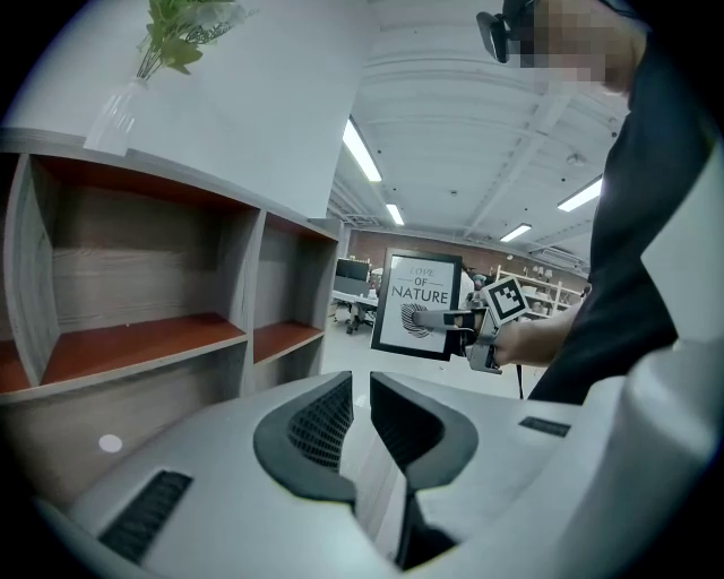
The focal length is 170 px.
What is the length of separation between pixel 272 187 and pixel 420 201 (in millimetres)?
3799

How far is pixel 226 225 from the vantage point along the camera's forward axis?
262 mm

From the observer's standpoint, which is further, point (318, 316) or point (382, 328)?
point (318, 316)

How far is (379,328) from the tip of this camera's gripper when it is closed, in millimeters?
222

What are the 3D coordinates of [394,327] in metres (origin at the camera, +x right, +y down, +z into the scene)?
(0.062, 0.075, 0.323)

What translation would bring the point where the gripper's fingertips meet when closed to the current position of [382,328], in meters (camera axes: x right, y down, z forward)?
(0.032, 0.025, 0.217)

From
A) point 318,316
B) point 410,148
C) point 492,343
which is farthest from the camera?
point 410,148

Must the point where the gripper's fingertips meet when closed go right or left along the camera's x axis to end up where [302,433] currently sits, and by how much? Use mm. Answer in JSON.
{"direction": "left", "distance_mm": 34}

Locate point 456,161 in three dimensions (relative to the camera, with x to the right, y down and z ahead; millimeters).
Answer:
(1315, -1785, 1877)

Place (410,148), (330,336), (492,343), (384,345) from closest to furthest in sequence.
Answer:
1. (492,343)
2. (384,345)
3. (410,148)
4. (330,336)

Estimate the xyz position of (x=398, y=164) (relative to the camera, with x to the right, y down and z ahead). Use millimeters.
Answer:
(572, -1951, 2303)

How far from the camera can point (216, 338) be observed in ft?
0.676

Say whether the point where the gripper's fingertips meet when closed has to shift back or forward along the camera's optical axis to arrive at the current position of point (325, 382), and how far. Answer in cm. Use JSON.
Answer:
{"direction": "back", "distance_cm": 2.0}

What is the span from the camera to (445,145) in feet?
5.415

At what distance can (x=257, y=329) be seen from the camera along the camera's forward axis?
405 millimetres

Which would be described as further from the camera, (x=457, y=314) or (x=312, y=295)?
(x=312, y=295)

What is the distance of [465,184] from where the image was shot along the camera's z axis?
7.754 feet

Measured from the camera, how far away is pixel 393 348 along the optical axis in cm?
31.6

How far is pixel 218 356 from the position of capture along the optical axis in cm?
30.1

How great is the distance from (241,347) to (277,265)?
24.9cm

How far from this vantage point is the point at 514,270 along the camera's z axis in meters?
3.993

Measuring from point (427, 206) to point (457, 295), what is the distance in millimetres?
3989

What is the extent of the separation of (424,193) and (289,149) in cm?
339.8

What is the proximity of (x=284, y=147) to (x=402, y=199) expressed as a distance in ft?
12.199

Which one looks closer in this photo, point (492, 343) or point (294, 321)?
point (492, 343)

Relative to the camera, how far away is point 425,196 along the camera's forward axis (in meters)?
3.116

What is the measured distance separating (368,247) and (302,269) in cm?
454.2
